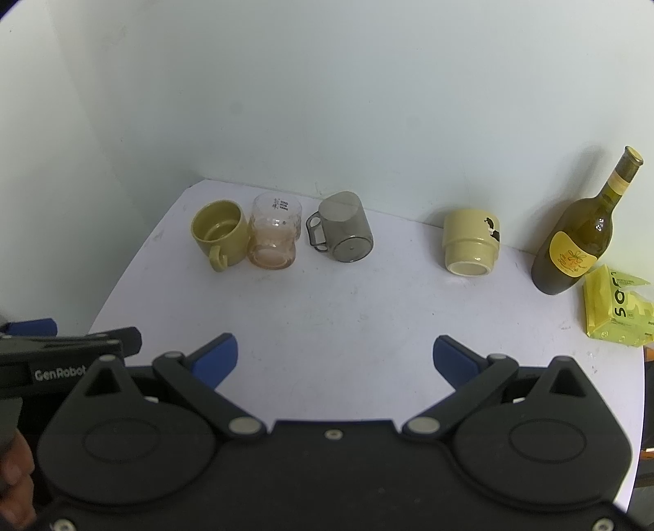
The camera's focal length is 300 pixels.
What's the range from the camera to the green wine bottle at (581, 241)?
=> ~11.9 inches.
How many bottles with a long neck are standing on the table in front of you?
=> Just one
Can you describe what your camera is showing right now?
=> A black gripper faces a white table against a pale wall, with several cups and mugs, a dark bottle with a yellow label and a yellow-green package on it.
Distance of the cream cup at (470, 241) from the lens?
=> ~14.9 inches.
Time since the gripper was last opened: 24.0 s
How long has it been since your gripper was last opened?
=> 24.0 seconds
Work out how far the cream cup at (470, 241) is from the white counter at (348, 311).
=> ~7.6 inches.
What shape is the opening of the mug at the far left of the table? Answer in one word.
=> Round
